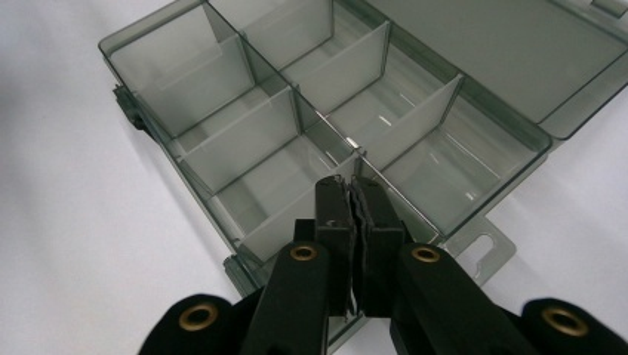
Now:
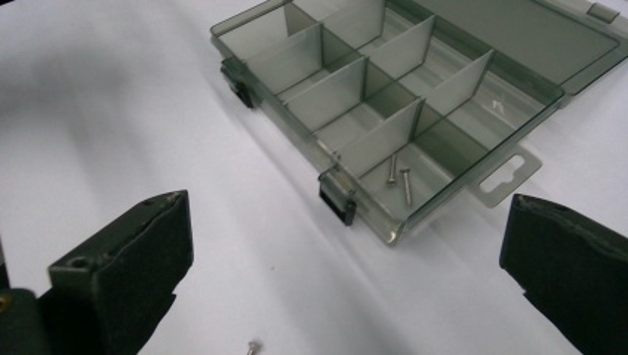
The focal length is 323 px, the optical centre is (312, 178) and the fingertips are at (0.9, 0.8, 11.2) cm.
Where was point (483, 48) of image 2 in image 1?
[451, 69]
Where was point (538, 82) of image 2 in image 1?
[518, 122]
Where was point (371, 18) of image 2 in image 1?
[315, 18]
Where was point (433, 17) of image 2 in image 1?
[387, 23]
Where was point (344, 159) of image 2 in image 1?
[250, 245]
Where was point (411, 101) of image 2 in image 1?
[347, 154]
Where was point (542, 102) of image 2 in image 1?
[526, 146]
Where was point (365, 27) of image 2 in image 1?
[308, 30]
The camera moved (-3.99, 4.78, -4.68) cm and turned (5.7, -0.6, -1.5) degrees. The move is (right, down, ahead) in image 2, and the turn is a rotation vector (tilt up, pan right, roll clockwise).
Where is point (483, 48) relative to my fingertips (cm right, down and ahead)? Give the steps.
In image 1: (451, 69)
Lens distortion: small
Corrected for the turn = (451, 69) rotated by (-5.7, 0.6, 1.5) degrees = (453, 107)
Shift in y = 107 − 48 = 59 px
Pixels from centre = 107 − 178 = -71 px
Depth = (focal length × move down − pixels from centre × move ahead) / shift = (323 × 4.78 − (-71) × (-4.68)) / 59 = (1543.94 − 332.28) / 59 = 1211.66 / 59 = 20.5 cm
Right of the camera ≈ 11.0 cm
Down from the camera ≈ -8.4 cm
From the fingertips = (right, down, depth) − fingertips = (11.0, -8.4, 20.5) − (0.9, 0.8, 11.2) = (10.1, -9.2, 9.3) cm
Would the fingertips close on that exact spot? no
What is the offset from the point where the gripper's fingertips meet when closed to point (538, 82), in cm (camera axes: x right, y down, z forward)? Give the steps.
In image 1: (518, 122)
Lens distortion: small
Corrected for the turn = (518, 122) rotated by (-5.7, 0.6, 1.5) degrees = (521, 160)
Shift in y = 160 − 82 = 78 px
Pixels from centre = 160 − 178 = -18 px
Depth = (focal length × move down − pixels from centre × move ahead) / shift = (323 × 4.78 − (-18) × (-4.68)) / 78 = (1543.94 − 84.24) / 78 = 1459.7 / 78 = 18.7 cm
Right of the camera ≈ 13.2 cm
Down from the camera ≈ -5.7 cm
From the fingertips = (right, down, depth) − fingertips = (13.2, -5.7, 18.7) − (0.9, 0.8, 11.2) = (12.3, -6.5, 7.5) cm
Would the fingertips close on that exact spot? no
